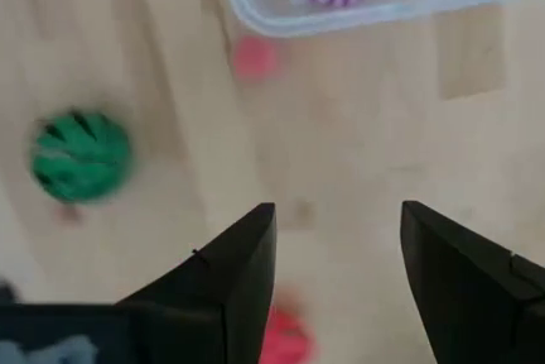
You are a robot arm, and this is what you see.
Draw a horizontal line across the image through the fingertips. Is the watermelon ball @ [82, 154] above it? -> Yes.
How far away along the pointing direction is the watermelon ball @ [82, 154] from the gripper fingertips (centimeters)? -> Approximately 12.5 centimeters.
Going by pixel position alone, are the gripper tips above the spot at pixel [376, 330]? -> Yes.
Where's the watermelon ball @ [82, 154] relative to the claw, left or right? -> Left, no doubt.
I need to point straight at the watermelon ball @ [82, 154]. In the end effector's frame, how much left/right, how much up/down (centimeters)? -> It's 13.7 centimeters to the left and 3.1 centimeters down in the gripper's frame.
